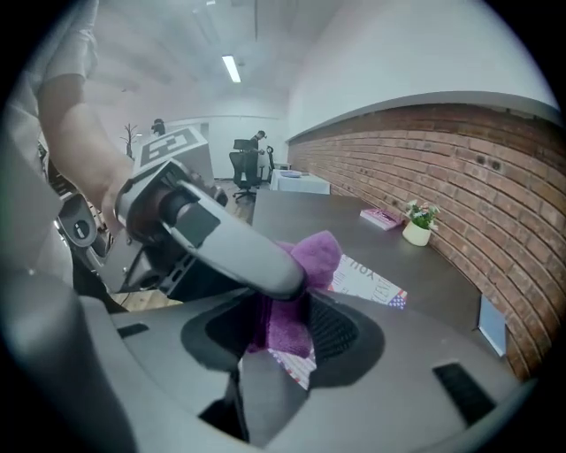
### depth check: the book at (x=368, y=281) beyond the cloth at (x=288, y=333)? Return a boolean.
True

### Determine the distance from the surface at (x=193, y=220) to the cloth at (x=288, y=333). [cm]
10.3 centimetres

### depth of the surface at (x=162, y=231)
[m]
0.097 metres

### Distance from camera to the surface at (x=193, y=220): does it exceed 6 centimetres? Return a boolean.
True

